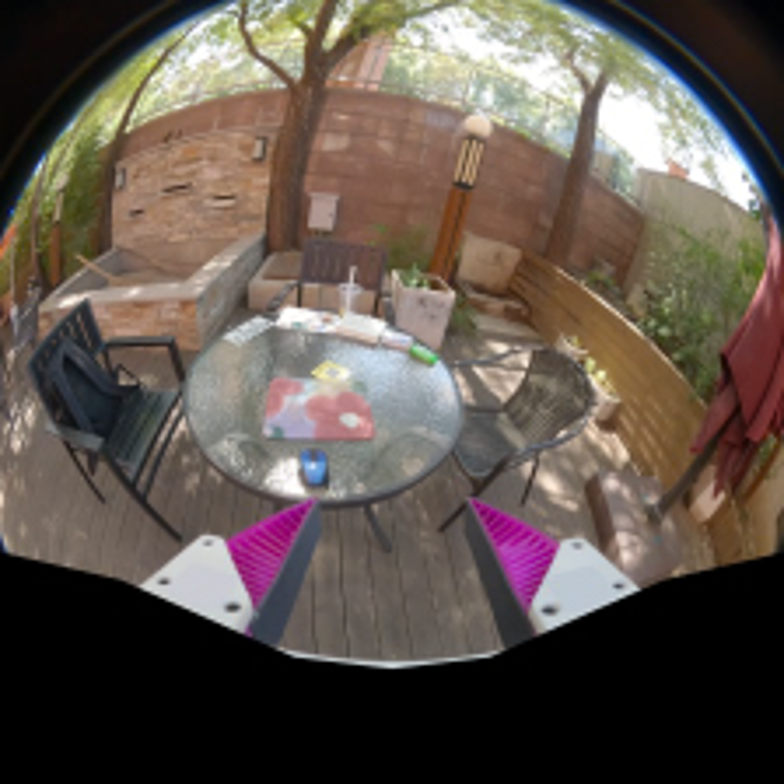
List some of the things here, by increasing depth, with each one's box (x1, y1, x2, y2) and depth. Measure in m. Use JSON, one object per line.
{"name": "blue computer mouse", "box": [301, 448, 329, 486], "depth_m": 0.569}
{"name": "floral placemat", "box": [262, 378, 374, 441], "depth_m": 0.717}
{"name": "yellow sticky note", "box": [312, 360, 350, 382], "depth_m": 0.848}
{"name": "green marker", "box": [410, 343, 438, 364], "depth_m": 0.994}
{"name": "clear plastic cup", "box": [340, 284, 364, 318], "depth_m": 1.047}
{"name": "black metal chair", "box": [452, 346, 595, 508], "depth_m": 1.213}
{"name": "black metal chair", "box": [266, 238, 392, 322], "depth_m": 1.600}
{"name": "lamp post", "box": [427, 116, 494, 280], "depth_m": 1.906}
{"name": "stone planter", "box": [592, 382, 620, 424], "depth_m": 2.182}
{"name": "stone planter", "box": [392, 270, 455, 350], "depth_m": 2.277}
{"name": "stone planter", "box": [556, 336, 588, 360], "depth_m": 2.624}

